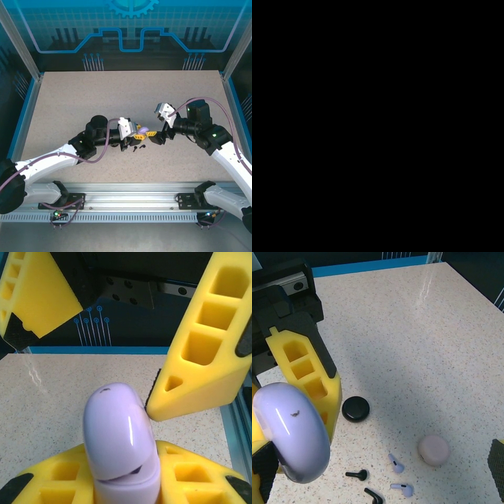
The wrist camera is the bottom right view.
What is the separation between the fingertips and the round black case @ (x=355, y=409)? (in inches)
The gap between the jaw tips and the round black case @ (x=355, y=409) is about 12 in.
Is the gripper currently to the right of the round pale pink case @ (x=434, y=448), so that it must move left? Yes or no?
No
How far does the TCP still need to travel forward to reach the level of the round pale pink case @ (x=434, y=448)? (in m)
Only counting the approach direction, the round pale pink case @ (x=434, y=448) is forward of the fingertip plane by 0.20 m.
